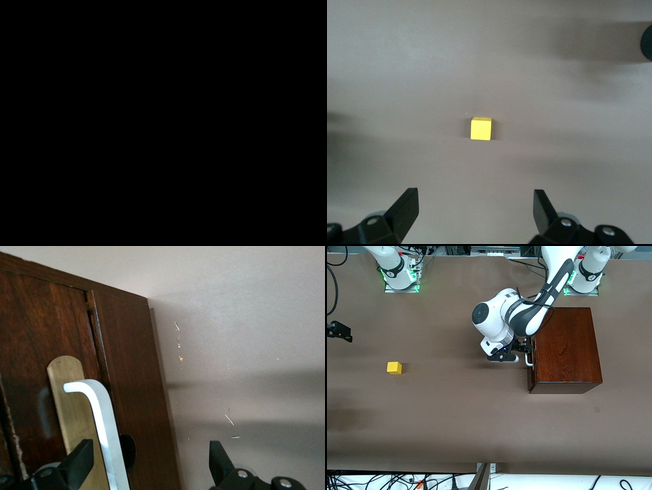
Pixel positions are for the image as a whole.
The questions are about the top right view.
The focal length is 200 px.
**Question:** How far forward is the block @ x=480, y=129, measured from the fingertips along where the gripper points? A rough figure will do.
**Answer:** About 33 centimeters

